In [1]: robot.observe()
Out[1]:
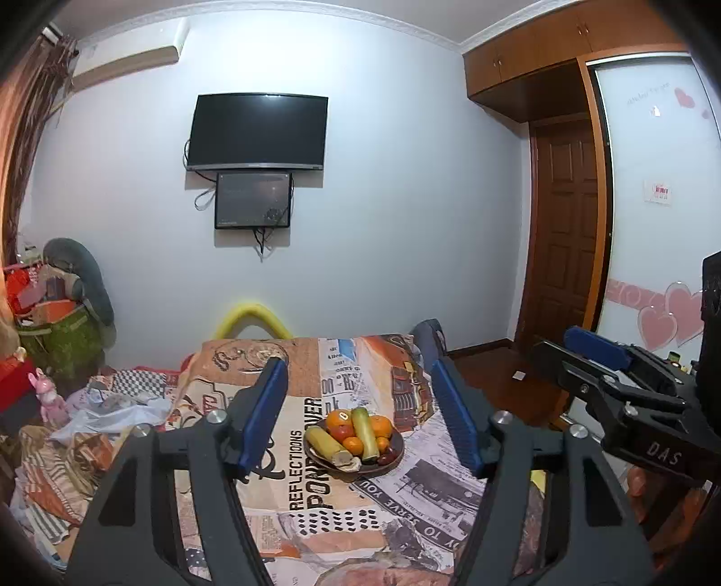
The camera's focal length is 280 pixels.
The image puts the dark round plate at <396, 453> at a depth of 0.44m.
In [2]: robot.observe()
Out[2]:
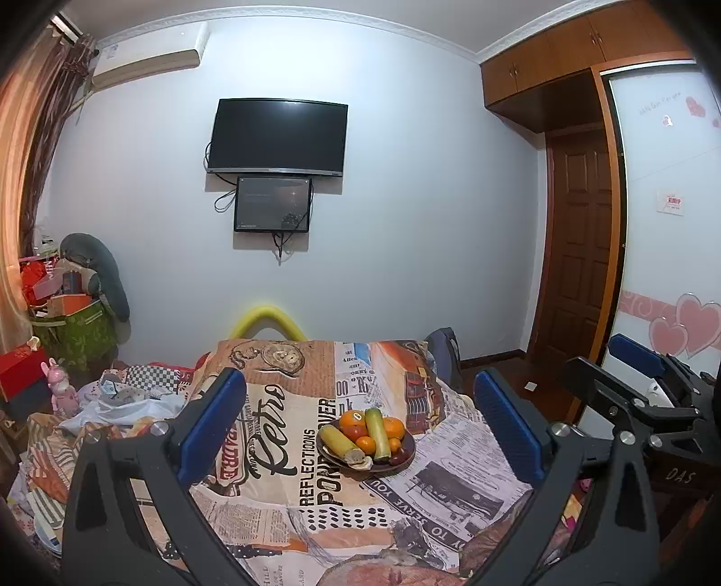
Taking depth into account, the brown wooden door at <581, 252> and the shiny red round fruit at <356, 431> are 2.09m apart.
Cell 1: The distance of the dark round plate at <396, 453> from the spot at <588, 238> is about 2.00m.
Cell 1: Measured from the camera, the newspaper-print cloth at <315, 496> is 0.35m away.
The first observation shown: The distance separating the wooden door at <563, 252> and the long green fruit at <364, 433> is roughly 2.06m.
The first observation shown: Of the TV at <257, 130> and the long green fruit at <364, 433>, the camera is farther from the TV.
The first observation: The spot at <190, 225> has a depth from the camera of 1.23m.
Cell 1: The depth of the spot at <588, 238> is 1.47m.
